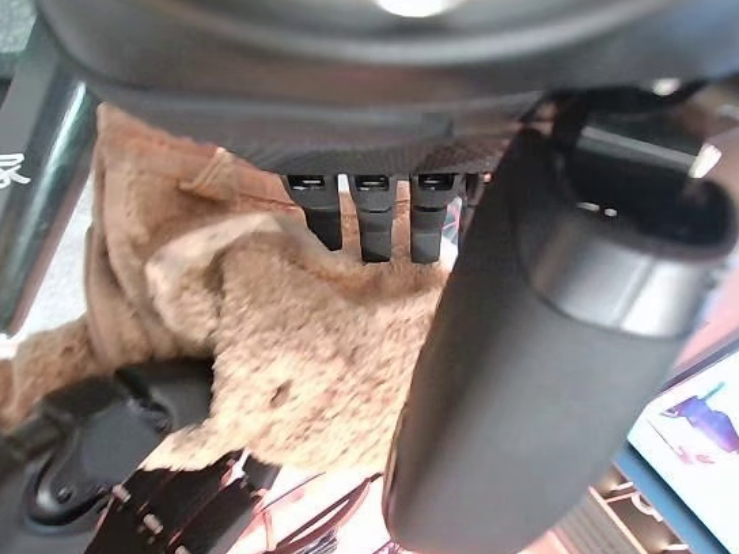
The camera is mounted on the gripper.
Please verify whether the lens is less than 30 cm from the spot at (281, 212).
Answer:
yes
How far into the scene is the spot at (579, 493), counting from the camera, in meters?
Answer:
0.073 m
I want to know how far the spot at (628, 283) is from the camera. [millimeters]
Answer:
51 mm
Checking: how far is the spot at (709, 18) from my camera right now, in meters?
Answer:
0.040 m
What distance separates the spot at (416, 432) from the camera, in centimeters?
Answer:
8.2 cm
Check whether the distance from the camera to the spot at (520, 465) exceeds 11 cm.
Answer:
no
